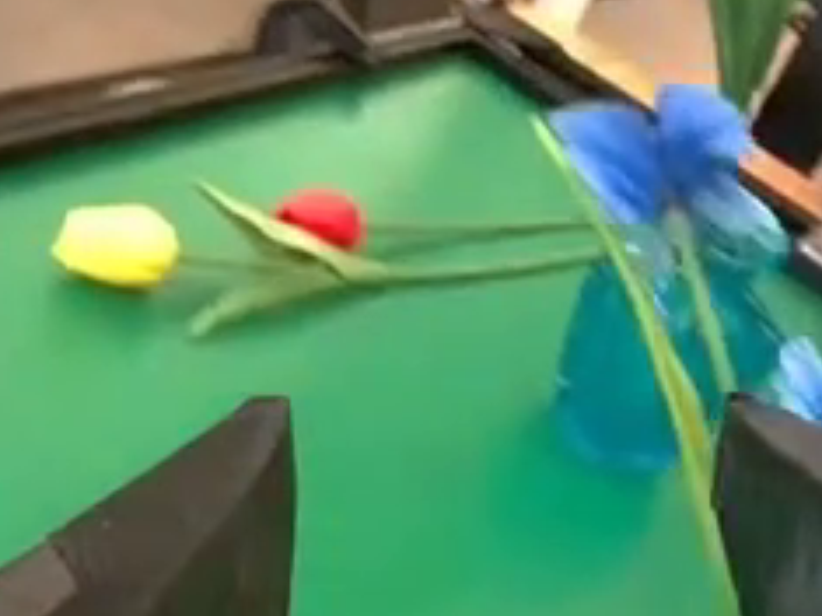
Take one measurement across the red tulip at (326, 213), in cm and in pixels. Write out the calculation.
Physical size ≈ 4.2 cm
Edge pixels: (291, 196), (366, 234)
Size in the image = √((366 - 291)² + (234 - 196)²) = 84 px
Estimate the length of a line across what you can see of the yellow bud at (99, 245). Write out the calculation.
Physical size ≈ 5.2 cm
Edge pixels: (54, 245), (180, 245)
Size in the image = 180 - 54 = 126 px
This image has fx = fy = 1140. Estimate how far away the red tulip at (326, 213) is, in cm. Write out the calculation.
Distance = focal length · physical size / size in the image = 1140 · 4.2 / 84 = 57.0 cm
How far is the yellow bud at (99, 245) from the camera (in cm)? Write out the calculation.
Distance = focal length · physical size / size in the image = 1140 · 5.2 / 126 = 47.0 cm
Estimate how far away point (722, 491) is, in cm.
10.6
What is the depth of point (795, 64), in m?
1.03
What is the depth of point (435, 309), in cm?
56.7
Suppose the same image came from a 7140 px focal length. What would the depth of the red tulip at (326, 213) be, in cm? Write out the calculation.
Distance = focal length · physical size / size in the image = 7140 · 4.2 / 84 = 357.0 cm
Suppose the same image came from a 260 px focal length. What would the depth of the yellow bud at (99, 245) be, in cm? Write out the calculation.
Distance = focal length · physical size / size in the image = 260 · 5.2 / 126 = 10.7 cm
